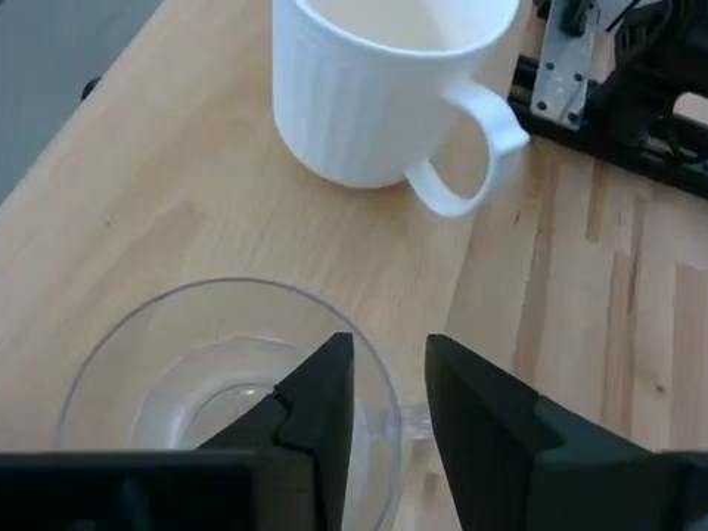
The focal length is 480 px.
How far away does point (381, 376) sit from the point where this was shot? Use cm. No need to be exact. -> 20cm
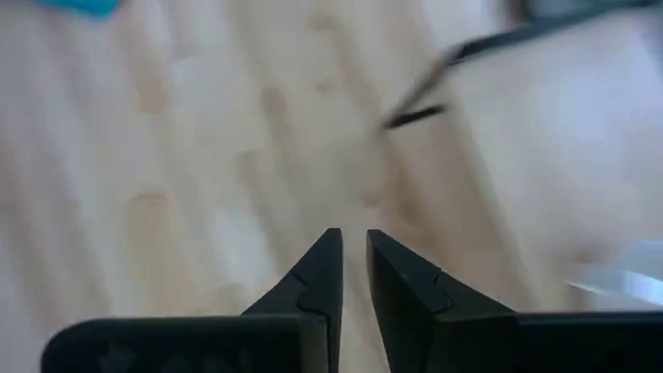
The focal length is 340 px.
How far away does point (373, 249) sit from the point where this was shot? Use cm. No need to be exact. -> 10cm
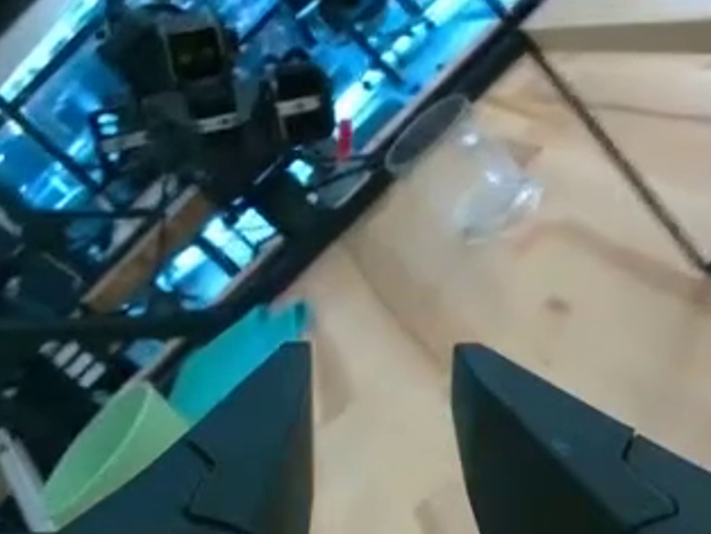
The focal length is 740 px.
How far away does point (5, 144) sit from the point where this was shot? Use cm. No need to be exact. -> 396cm
